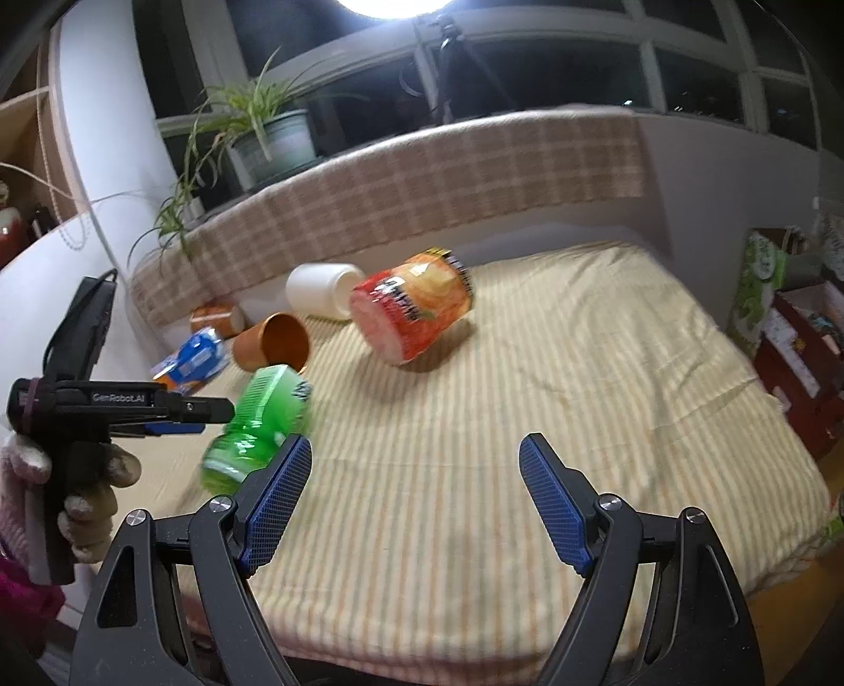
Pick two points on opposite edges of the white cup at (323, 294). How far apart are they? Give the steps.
True span ≈ 6.7 cm
Edges: (320, 316), (328, 263)
Apparent span = √((328 - 320)² + (316 - 263)²) = 54 px
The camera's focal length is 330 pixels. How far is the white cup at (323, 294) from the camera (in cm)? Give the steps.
Depth = focal length × true span / apparent span = 330 × 6.7 / 54 = 40.9 cm
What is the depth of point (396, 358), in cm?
29.1
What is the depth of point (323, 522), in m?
0.198
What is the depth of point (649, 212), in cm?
36.2
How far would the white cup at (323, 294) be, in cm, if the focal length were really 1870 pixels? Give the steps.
Depth = focal length × true span / apparent span = 1870 × 6.7 / 54 = 232.0 cm
